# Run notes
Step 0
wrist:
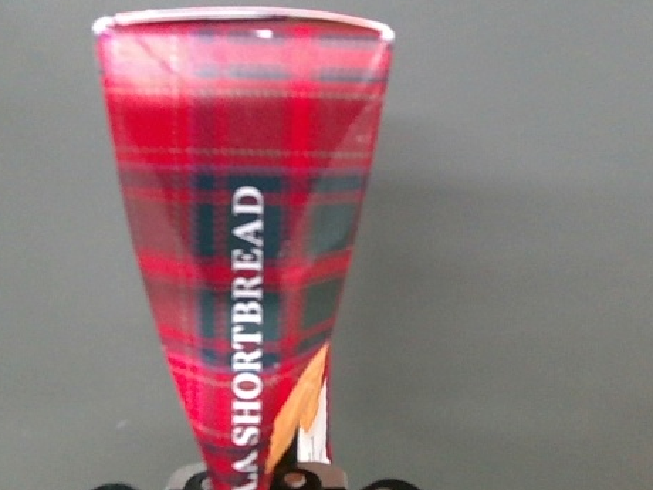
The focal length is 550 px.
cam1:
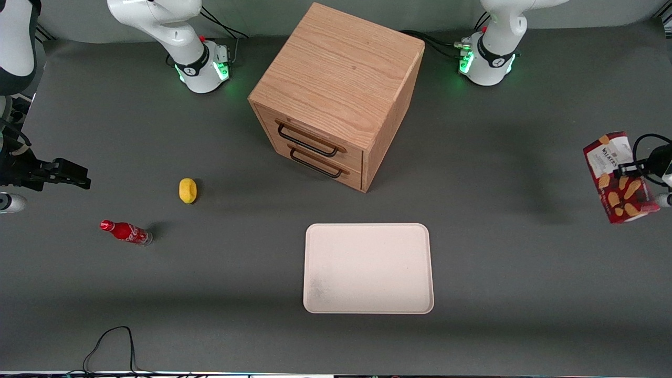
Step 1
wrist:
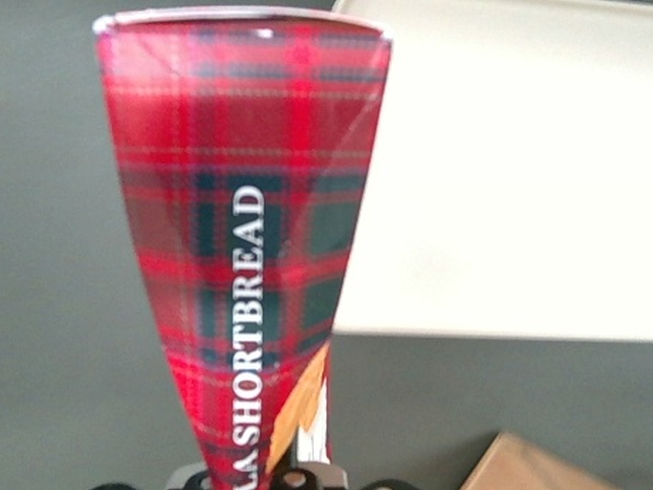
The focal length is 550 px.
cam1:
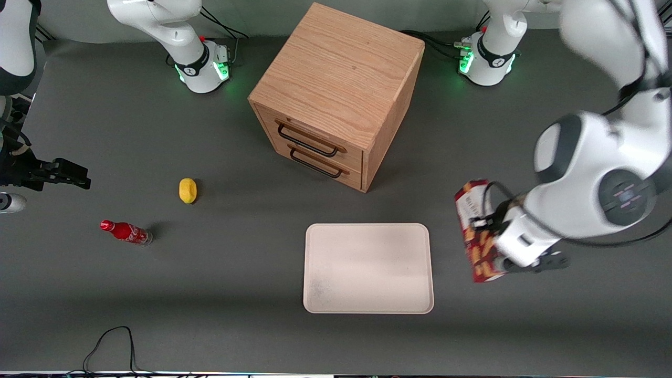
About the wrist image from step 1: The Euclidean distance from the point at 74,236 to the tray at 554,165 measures 0.377 meters.
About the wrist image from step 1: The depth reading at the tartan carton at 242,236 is 0.077 meters.
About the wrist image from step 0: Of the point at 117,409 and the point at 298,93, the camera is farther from the point at 117,409.
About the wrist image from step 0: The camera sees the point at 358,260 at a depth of 0.412 meters.
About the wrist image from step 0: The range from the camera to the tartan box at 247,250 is 0.077 meters.
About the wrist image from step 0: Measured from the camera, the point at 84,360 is 0.426 meters away.
